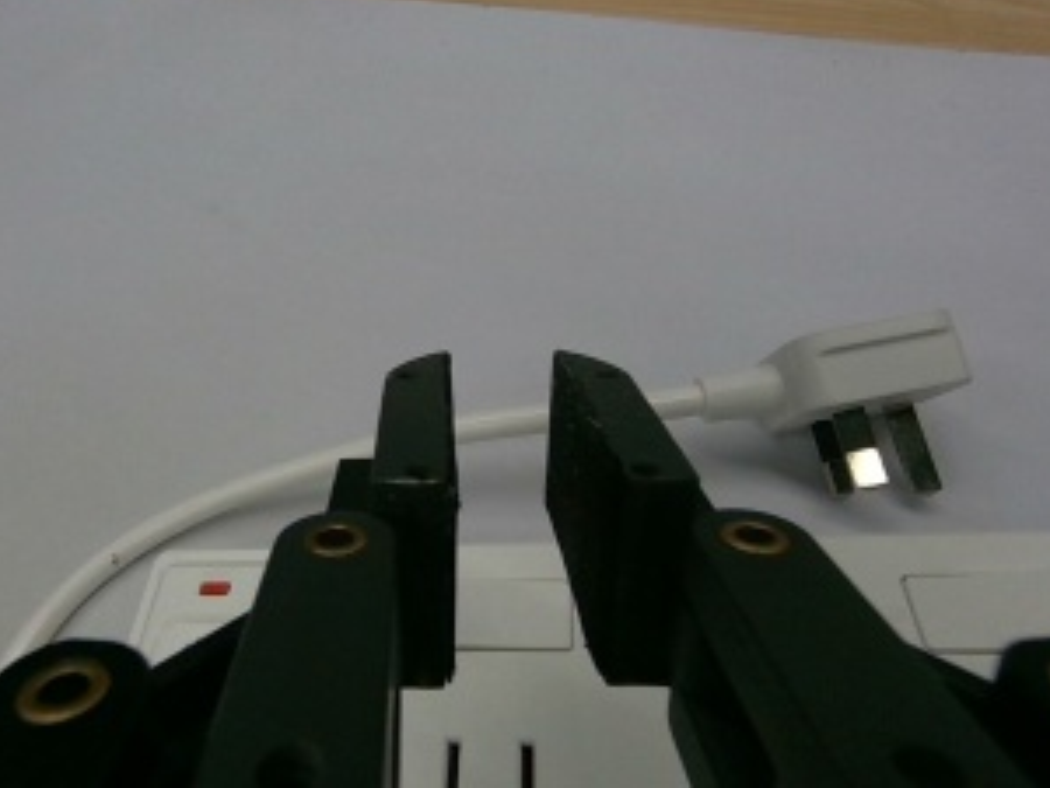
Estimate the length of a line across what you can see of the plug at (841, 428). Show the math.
Actual span ≈ 3.6 cm
Opposite edges: (823, 330), (853, 492)
Span in the image = √((853 − 823)² + (492 − 330)²) = 165 px
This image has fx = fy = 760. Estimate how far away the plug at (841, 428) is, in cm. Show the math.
Distance = focal length × actual span ÷ span in the image = 760 × 3.6 ÷ 165 = 16.6 cm
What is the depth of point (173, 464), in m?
0.216
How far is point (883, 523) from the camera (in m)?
0.167
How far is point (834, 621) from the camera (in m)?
0.062
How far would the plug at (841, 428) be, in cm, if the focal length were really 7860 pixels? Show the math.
Distance = focal length × actual span ÷ span in the image = 7860 × 3.6 ÷ 165 = 171.5 cm
